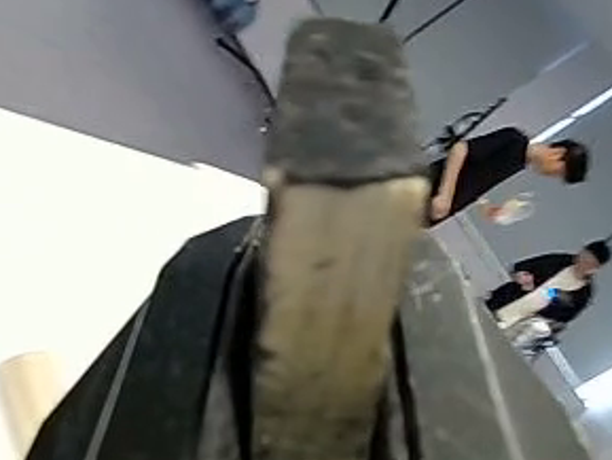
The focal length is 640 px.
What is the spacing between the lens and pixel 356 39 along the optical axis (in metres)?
0.074

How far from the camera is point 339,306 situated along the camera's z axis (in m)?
0.061

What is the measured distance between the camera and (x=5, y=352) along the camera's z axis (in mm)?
457

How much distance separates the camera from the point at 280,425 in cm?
6.9

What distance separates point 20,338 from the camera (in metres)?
0.477

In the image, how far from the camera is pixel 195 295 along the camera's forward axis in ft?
0.241

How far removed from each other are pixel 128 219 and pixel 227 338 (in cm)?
66.9

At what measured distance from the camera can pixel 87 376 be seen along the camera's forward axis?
0.215 ft

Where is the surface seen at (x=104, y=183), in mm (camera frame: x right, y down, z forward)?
(-222, -52, 715)

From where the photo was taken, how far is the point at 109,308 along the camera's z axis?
0.589 meters

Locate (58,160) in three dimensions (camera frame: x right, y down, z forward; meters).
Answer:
(-0.250, -0.071, 0.657)

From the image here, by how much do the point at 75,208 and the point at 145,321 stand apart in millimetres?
602

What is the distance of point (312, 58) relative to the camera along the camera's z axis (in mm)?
69

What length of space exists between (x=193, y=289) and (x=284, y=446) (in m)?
0.020

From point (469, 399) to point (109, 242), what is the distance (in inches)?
24.71

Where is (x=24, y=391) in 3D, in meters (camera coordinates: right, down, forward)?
(-0.187, 0.107, 0.440)
